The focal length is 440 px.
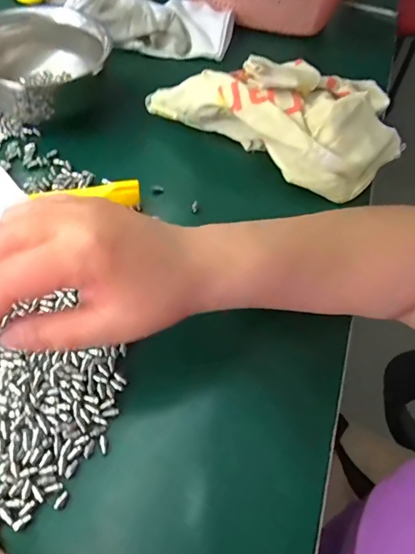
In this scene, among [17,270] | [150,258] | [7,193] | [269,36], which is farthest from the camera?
[269,36]

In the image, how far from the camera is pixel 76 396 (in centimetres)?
27.0

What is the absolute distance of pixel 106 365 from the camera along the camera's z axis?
283mm

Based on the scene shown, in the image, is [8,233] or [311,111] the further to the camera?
[311,111]

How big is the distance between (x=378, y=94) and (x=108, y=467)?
368 millimetres

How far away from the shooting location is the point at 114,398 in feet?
0.895

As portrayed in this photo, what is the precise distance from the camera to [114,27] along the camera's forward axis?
471 mm

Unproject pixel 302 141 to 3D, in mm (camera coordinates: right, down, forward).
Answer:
(77, -112, 376)

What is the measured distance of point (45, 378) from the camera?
10.65 inches

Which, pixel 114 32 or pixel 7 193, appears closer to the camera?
pixel 7 193

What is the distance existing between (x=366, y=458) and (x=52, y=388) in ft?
1.195

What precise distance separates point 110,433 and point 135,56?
413 mm

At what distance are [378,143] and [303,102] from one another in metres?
0.082

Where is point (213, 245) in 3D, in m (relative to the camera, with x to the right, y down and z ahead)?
(0.003, -0.018, 0.250)

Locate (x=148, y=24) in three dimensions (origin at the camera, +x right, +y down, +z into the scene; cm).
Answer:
(-6.6, -27.5, 48.1)

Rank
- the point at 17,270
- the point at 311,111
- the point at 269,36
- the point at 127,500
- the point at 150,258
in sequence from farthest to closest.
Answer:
the point at 269,36
the point at 311,111
the point at 127,500
the point at 150,258
the point at 17,270

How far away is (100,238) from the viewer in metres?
0.201

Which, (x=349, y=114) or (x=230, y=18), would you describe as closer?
(x=349, y=114)

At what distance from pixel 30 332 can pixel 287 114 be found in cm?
27.7

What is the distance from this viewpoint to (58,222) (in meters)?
0.206

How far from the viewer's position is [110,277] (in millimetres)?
204

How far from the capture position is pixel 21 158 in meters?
0.382
